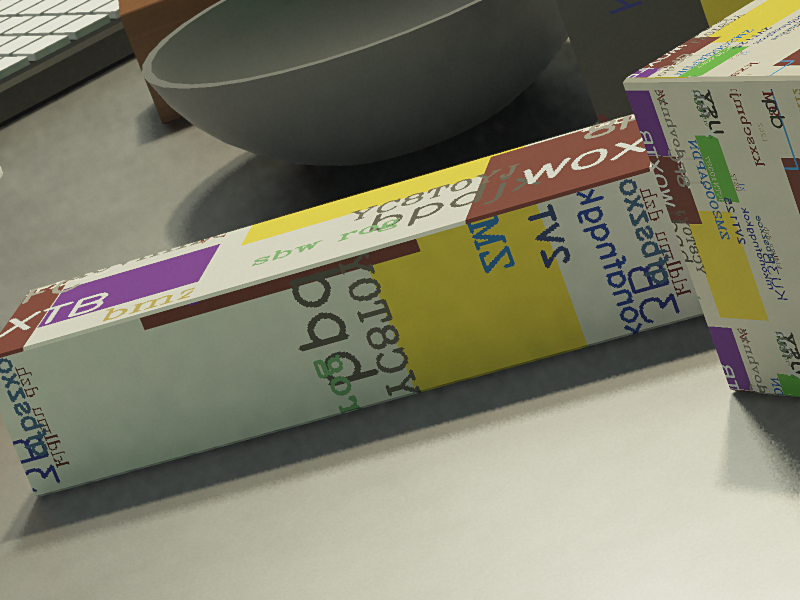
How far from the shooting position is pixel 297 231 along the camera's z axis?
82.8 centimetres

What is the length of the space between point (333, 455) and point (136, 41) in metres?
0.374

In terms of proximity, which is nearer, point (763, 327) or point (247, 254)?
point (763, 327)

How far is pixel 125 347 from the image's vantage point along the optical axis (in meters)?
0.814

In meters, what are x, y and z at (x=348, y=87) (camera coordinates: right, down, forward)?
(-0.015, -0.060, 0.959)

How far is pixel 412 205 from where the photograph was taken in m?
0.814

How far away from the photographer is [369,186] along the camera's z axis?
98.5cm

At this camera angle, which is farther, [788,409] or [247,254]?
[247,254]

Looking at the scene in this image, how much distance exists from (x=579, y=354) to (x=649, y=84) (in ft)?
0.339

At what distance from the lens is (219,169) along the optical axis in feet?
3.485

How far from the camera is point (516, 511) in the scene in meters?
0.717

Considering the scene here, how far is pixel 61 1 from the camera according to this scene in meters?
1.311

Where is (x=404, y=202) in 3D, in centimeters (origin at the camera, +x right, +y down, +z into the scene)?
(0.1, -2.4, 81.9)

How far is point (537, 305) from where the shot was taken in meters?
0.792

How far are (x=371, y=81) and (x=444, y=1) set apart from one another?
127 mm

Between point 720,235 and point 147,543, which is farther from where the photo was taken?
point 147,543

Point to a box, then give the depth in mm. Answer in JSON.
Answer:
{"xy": [343, 307], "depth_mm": 800}

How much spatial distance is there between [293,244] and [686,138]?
0.143m
